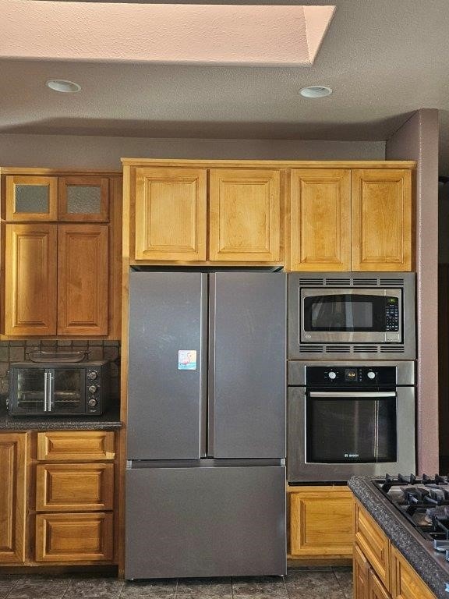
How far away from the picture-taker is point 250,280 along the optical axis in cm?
305

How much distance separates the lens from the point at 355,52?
7.92ft

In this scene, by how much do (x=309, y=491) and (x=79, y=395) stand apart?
4.74 feet

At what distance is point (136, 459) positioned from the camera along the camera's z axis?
2998 millimetres

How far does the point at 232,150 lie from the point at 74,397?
1933mm

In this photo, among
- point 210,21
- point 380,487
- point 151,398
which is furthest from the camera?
point 151,398

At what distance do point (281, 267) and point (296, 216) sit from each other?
31 cm

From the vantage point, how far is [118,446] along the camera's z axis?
122 inches

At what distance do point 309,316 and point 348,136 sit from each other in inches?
53.2

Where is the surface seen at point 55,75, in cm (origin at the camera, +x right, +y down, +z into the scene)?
(-83, -111, 269)

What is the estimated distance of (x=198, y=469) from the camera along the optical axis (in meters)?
2.97

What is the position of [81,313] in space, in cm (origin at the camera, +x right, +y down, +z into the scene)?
(-89, 9, 339)

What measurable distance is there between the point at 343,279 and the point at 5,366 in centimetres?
230

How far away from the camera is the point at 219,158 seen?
378cm

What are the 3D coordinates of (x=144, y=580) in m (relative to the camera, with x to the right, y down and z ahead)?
(-0.45, 1.57, 3.04)

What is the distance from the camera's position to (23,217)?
3379mm

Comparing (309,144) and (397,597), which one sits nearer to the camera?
(397,597)

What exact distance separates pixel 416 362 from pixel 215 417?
1.20m

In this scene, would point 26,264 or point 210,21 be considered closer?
point 210,21

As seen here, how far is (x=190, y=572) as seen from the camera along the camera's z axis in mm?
2963

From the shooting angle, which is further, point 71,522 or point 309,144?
point 309,144

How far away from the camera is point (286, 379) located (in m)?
3.10

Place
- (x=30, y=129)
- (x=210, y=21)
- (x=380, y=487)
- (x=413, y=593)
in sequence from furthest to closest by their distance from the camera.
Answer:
(x=30, y=129), (x=210, y=21), (x=380, y=487), (x=413, y=593)
